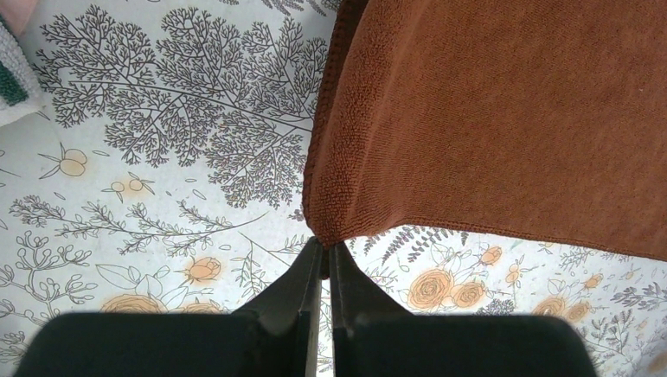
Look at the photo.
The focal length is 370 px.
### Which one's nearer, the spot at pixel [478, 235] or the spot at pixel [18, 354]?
spot at pixel [18, 354]

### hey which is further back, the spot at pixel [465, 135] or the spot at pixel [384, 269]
spot at pixel [384, 269]

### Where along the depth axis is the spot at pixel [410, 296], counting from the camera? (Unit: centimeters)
29.4

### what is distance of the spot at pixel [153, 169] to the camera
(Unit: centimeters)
19.9

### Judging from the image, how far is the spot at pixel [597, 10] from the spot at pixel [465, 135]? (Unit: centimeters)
10.8

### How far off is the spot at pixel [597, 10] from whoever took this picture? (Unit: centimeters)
22.8

